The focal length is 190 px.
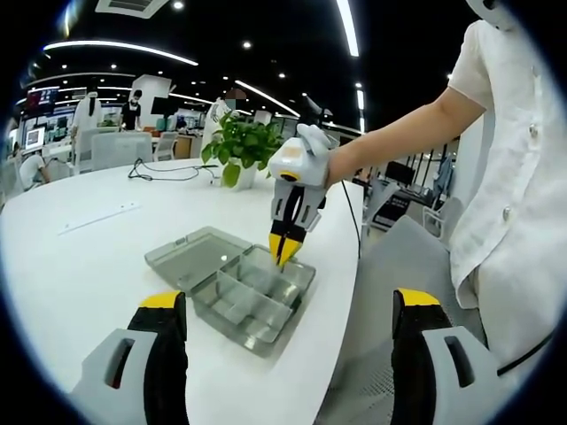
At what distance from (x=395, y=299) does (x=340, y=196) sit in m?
1.019

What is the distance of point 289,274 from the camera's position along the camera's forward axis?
30.2cm

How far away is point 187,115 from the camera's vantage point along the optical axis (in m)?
4.393

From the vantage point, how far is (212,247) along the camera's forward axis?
0.312m

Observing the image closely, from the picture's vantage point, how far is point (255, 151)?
66.9 centimetres

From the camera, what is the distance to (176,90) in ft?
13.144

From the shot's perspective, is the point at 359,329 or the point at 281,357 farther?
the point at 359,329

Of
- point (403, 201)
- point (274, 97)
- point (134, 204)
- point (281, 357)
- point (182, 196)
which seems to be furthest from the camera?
point (274, 97)

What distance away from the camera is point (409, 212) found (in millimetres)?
2387

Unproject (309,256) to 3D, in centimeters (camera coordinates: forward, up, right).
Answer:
(40.2, -9.9, 4.9)

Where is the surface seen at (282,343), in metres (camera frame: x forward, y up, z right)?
(0.192, -0.165, -0.007)

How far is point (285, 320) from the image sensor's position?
0.203 m

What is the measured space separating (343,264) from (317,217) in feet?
0.616

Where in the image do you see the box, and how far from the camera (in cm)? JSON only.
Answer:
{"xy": [205, 306], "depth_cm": 17.5}

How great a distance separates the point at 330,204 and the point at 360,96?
4.227 metres

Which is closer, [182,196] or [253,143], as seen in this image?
[182,196]

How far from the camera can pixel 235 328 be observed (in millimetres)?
161

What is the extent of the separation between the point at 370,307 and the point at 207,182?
2.390 feet
